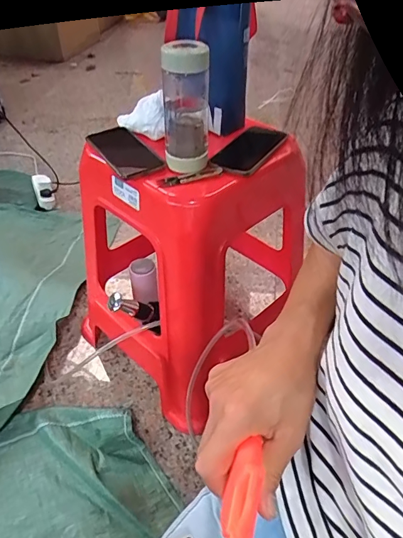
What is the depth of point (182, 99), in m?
0.59
